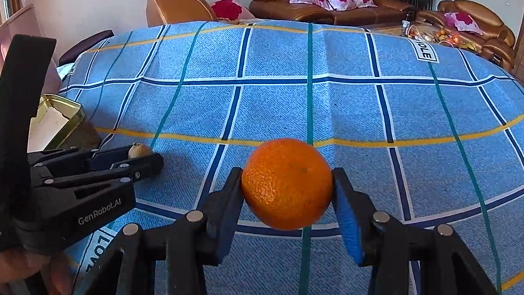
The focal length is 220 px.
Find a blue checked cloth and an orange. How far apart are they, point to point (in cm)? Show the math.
Blue checked cloth: at (434, 131), depth ≈ 18.8 cm
Orange: at (286, 182), depth ≈ 9.4 cm
Offset across the image ≈ 14.8 cm
Depth offset = 18.8 − 9.4 = 9.4 cm
Straight-line distance = √(offset across the image² + depth offset²) = √(14.8² + 9.4²) = 17.5 cm
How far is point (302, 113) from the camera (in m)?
0.22
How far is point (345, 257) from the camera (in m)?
0.12
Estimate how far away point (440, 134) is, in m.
0.18
